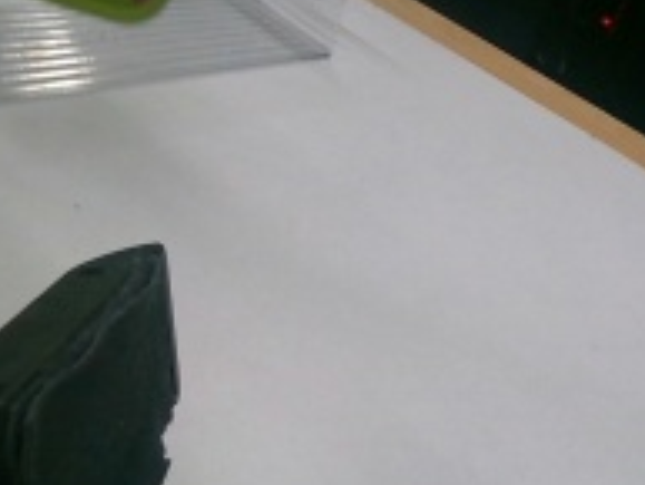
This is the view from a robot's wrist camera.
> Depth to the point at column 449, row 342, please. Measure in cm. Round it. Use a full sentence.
The depth of the point at column 449, row 342 is 27 centimetres.
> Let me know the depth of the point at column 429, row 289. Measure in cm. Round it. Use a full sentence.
The point at column 429, row 289 has a depth from the camera of 30 centimetres.
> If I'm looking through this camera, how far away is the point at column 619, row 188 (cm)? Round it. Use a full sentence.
The distance from the camera to the point at column 619, row 188 is 40 centimetres.
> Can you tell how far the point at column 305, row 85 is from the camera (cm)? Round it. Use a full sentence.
The point at column 305, row 85 appears at a camera distance of 42 centimetres.
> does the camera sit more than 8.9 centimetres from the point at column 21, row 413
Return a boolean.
False
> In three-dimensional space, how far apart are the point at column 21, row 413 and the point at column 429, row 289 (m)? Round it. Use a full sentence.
distance from the point at column 21, row 413 to the point at column 429, row 289 is roughly 0.24 metres
